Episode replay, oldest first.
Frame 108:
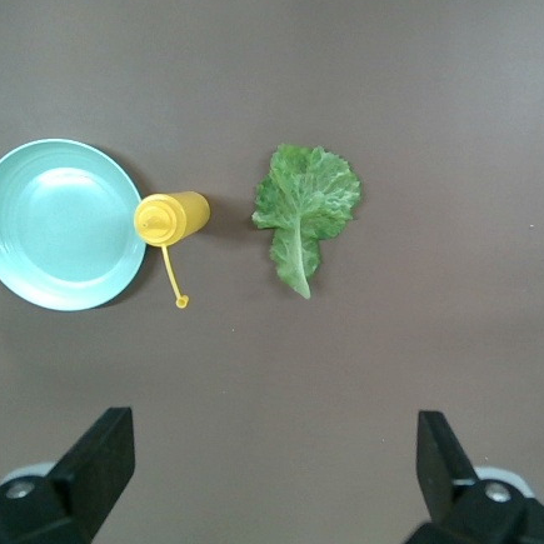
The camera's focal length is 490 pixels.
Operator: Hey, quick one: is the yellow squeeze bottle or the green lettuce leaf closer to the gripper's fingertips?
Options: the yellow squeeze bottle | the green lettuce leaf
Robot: the yellow squeeze bottle
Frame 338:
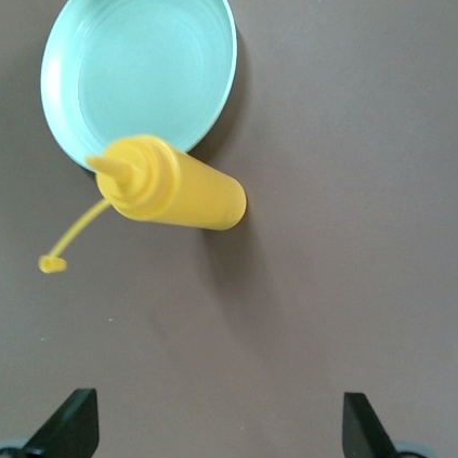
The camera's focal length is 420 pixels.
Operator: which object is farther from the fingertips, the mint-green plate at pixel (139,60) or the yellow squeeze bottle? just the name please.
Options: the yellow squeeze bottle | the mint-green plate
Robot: the mint-green plate
